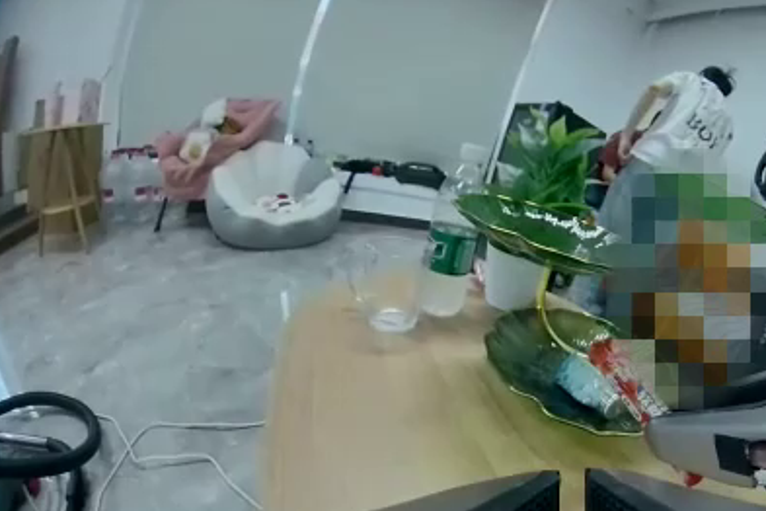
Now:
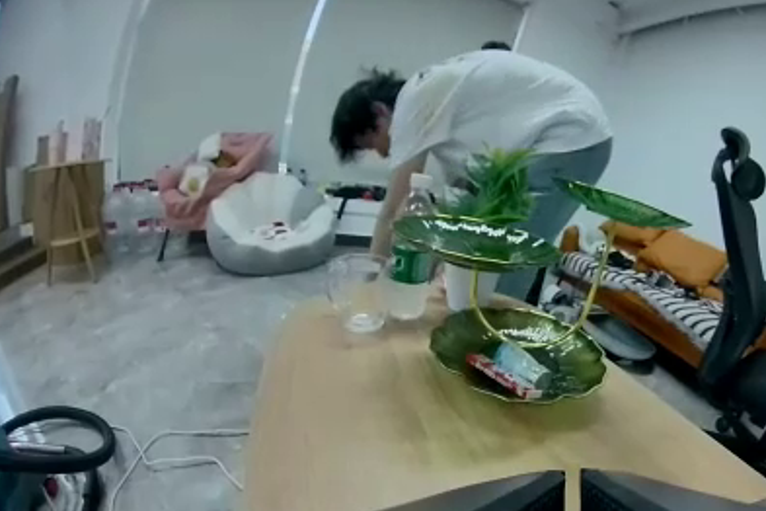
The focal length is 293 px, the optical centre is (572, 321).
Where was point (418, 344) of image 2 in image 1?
[462, 349]
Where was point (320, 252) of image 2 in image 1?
[325, 227]
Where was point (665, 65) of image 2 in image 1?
[694, 57]
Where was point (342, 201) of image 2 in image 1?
[349, 175]
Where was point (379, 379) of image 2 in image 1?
[423, 397]
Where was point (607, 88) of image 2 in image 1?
[630, 76]
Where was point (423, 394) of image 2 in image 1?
[482, 419]
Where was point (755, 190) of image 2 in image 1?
out of view
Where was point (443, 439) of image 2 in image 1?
hidden
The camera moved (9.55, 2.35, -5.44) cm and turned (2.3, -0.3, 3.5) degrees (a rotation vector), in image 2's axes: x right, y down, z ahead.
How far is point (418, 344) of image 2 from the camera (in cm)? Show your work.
In image 1: (462, 349)
Lens distortion: too large to triangulate
Depth by eye ≈ 40.8 cm
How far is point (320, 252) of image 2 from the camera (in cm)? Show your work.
In image 1: (325, 227)
Lens distortion: too large to triangulate
Depth by eye ≈ 158.9 cm
